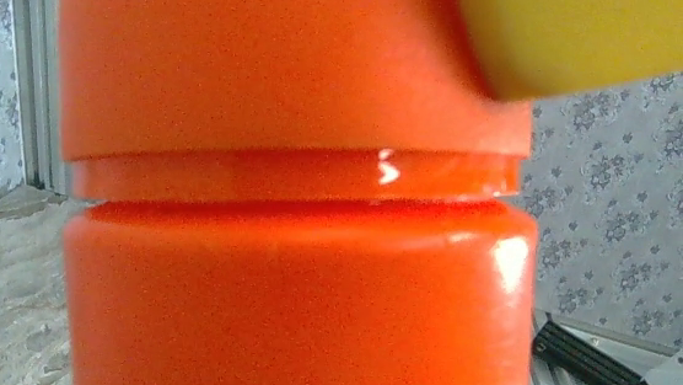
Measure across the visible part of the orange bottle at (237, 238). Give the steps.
Physical span ≈ 5.1 cm
Edge pixels: (65, 238), (534, 238)
Span in the image = 534 - 65 = 469 px
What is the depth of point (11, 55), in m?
0.628
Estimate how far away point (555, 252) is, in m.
0.681
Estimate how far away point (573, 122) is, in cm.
59.4
